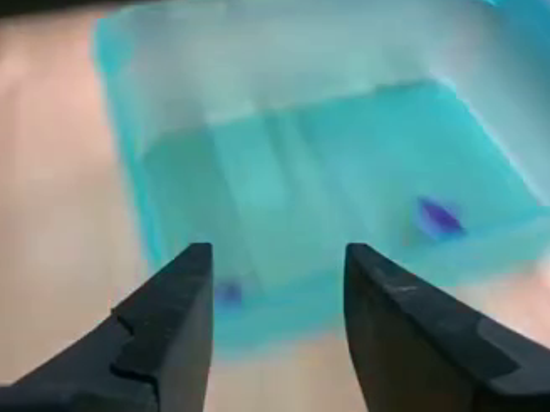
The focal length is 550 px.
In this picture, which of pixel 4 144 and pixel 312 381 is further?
pixel 4 144

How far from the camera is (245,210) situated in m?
0.23

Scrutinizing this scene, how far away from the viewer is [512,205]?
9.87 inches

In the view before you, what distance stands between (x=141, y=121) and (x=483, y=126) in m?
0.17

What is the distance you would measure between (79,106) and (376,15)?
0.484 ft

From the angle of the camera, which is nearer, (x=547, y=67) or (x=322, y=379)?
(x=322, y=379)

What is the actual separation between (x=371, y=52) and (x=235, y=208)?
0.11 metres

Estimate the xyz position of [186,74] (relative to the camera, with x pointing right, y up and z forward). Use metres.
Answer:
(-0.038, 0.056, 0.230)

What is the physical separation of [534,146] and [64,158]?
0.21 m

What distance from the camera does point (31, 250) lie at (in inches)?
8.44

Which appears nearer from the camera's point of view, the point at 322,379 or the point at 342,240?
the point at 322,379

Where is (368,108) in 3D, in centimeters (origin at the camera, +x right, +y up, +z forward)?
(4.6, 5.0, 27.6)

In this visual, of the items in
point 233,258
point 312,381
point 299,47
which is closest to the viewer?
point 312,381

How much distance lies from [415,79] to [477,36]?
0.04 m

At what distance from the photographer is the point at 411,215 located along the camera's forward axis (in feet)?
0.79

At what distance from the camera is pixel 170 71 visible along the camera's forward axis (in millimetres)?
223

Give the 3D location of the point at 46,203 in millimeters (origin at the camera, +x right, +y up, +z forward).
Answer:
(-98, 1, 227)

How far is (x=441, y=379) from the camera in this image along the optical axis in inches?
2.78

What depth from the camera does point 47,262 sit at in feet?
0.70

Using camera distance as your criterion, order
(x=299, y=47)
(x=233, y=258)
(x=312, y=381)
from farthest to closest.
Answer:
(x=299, y=47)
(x=233, y=258)
(x=312, y=381)

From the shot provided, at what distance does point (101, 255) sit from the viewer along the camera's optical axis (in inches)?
8.53

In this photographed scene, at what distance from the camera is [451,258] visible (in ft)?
0.60

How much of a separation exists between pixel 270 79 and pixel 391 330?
0.19 meters
